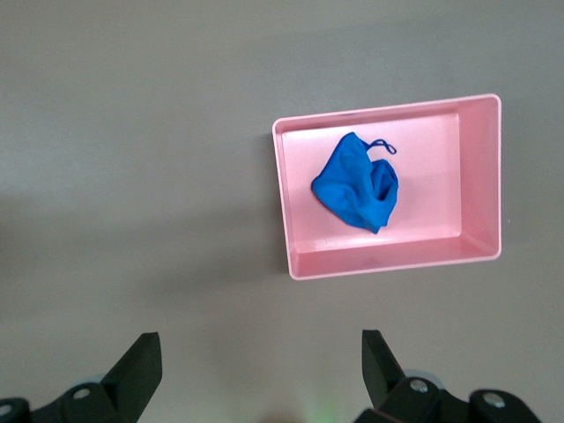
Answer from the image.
What's the distance from my viewpoint to the wad seen at (357, 191)? Give it in cm. Number only.

54.3

what is distance of the surface at (99, 182) to the camera
Give it in cm. Number only.

59.8

Which has the larger depth value, the surface at (326, 267) or the surface at (480, 363)?

surface at (480, 363)

Guess how far the surface at (99, 301) is from the lens. Give it in cm. Number only.

63.7

Determine the distance from the wad seen at (357, 191) to the surface at (298, 175). Give it in cm. Number only.

10.9

Between the surface at (322, 153) and the surface at (99, 182), how far is it? Give it in cm. Number only.

39.6

depth from camera for the surface at (322, 153)
Give it in cm. Number only.

58.5

